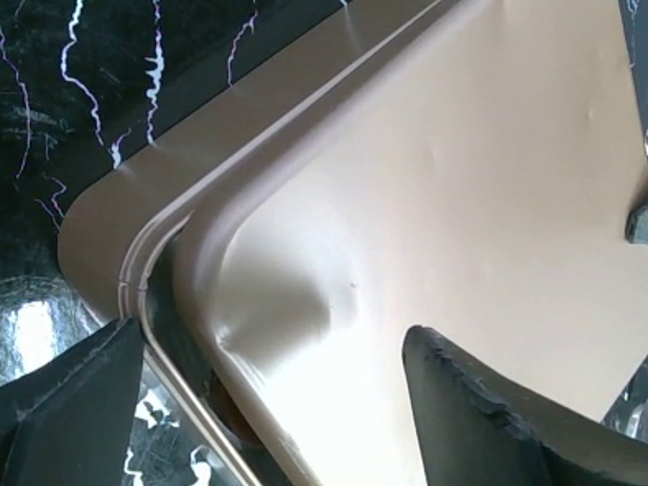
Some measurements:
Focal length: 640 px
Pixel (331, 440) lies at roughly 16.5 centimetres from the camera.
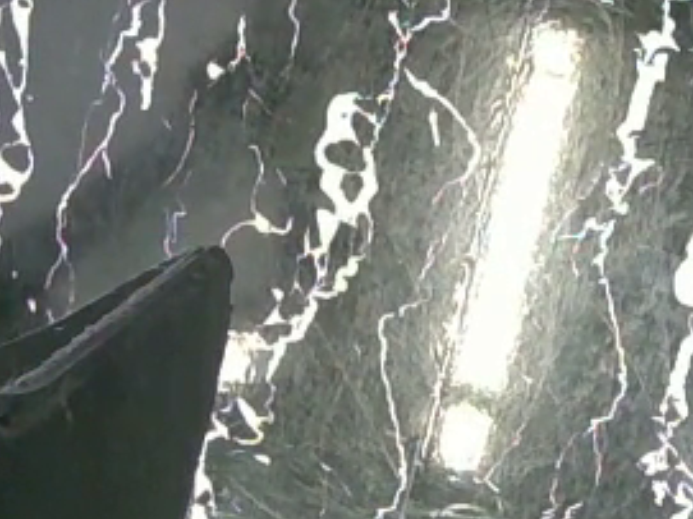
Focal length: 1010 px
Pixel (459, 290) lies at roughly 33.1 centimetres from the camera.
